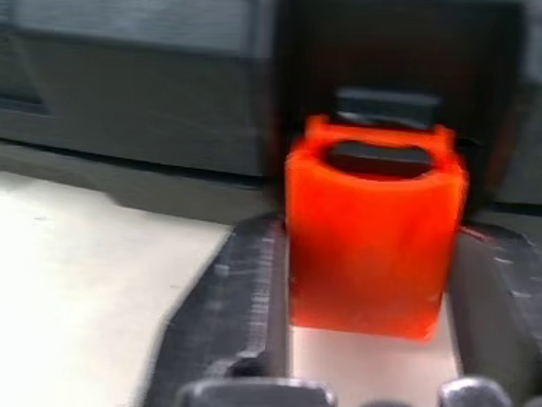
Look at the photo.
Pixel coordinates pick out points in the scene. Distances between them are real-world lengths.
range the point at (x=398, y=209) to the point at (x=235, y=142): 28 mm.
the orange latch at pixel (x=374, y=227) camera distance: 88 mm.
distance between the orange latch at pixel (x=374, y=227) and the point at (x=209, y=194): 35 mm.
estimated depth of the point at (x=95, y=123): 97 mm.
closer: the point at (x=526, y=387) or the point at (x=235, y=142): The point at (x=526, y=387).
